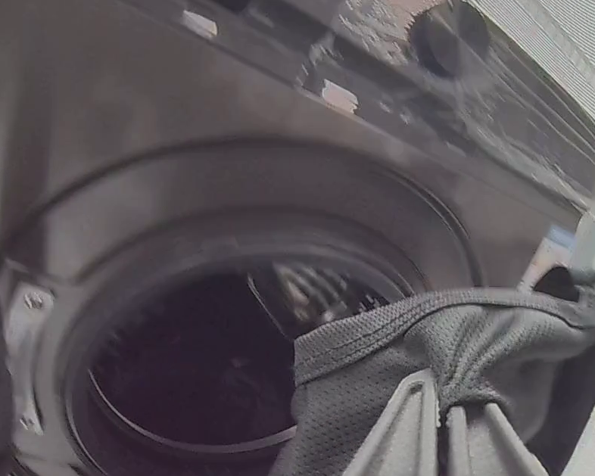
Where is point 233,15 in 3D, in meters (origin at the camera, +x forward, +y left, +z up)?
(0.196, 0.040, 0.116)

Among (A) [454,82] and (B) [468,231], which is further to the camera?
(B) [468,231]

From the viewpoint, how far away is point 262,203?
0.26 meters

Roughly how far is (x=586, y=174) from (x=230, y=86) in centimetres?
34.6

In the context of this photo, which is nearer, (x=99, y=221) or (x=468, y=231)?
(x=99, y=221)

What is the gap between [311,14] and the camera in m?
0.20

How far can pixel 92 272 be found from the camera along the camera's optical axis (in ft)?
0.81

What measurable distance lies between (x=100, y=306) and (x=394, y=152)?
0.718 ft

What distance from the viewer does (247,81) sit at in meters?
0.22

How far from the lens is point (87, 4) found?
17.0cm

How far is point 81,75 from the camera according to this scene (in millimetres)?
194

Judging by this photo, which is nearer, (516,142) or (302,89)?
(302,89)

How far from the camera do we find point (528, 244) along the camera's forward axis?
1.133 ft

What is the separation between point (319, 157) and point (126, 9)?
14.1 centimetres

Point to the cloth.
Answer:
(419, 346)

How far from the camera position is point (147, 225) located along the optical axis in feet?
0.81

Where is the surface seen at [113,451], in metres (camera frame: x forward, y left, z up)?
(0.346, 0.175, -0.192)

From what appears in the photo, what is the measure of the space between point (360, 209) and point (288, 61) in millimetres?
114
